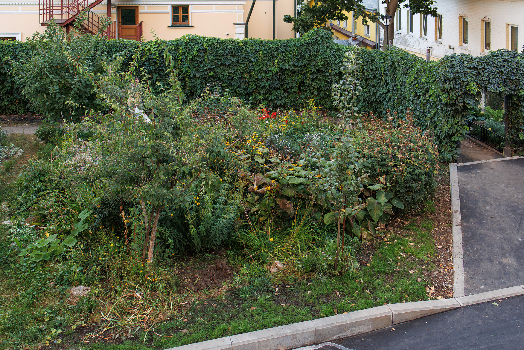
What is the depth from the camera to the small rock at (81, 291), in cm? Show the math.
Edges: (69, 290), (90, 290)
True size across the line of sight: about 25.2 cm
Apparent size = 90 - 69 = 21 px
Focal length: about 400 px
Distance from the camera = focal length * true size / apparent size = 400 * 25.2 / 21 = 480.0 cm
